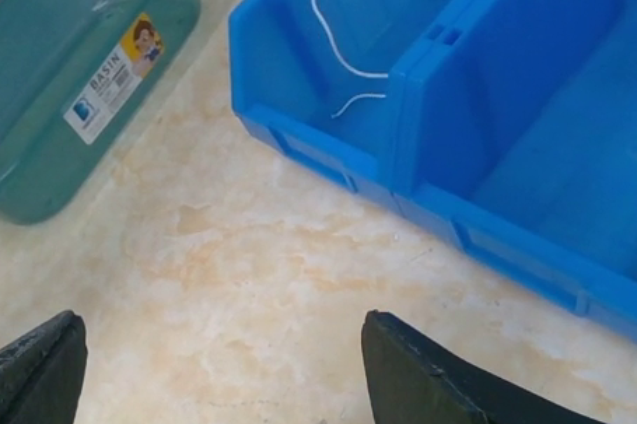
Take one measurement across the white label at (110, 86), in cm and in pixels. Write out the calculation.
Real span ≈ 8.3 cm
Edge pixels: (76, 132), (130, 61)
Span in pixels = √((130 − 76)² + (132 − 61)²) = 89 px
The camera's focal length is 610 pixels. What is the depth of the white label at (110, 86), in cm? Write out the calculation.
Distance from the camera = focal length × real span / span in pixels = 610 × 8.3 / 89 = 56.9 cm
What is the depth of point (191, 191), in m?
0.50
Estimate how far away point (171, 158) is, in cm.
53.4
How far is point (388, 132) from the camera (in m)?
0.33
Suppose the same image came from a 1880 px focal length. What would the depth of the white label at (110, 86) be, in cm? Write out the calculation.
Distance from the camera = focal length × real span / span in pixels = 1880 × 8.3 / 89 = 175.3 cm
